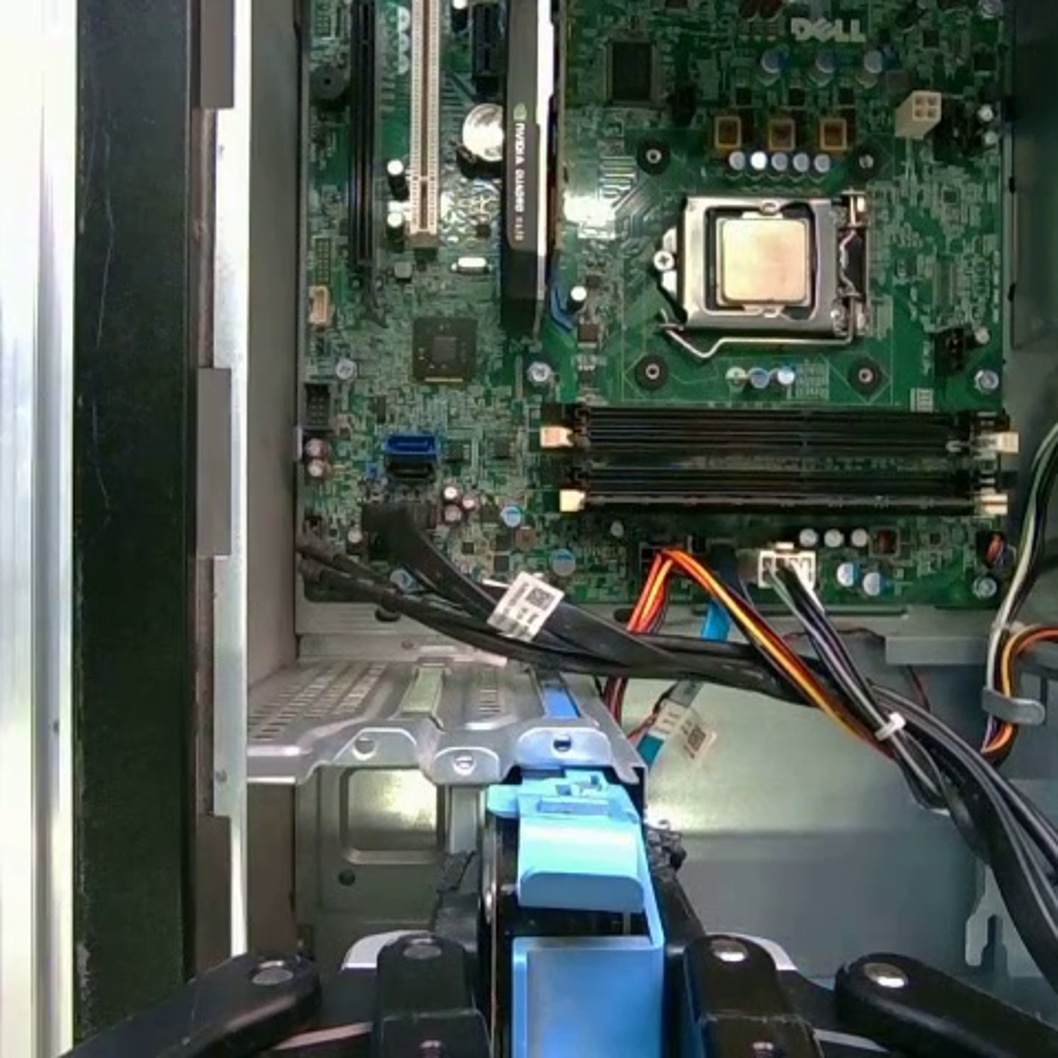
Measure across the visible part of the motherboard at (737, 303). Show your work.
Physical span ~ 24.4 cm
Opposite edges: (307, 303), (1006, 303)
Span in the image = 1006 - 307 = 699 px
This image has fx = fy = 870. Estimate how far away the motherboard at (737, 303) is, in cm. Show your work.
Distance = focal length * physical span / span in the image = 870 * 24.4 / 699 = 30.4 cm
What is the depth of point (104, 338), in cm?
14.0
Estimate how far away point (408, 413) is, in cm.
29.6
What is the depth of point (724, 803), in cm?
32.1
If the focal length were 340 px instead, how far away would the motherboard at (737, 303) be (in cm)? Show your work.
Distance = focal length * physical span / span in the image = 340 * 24.4 / 699 = 11.9 cm
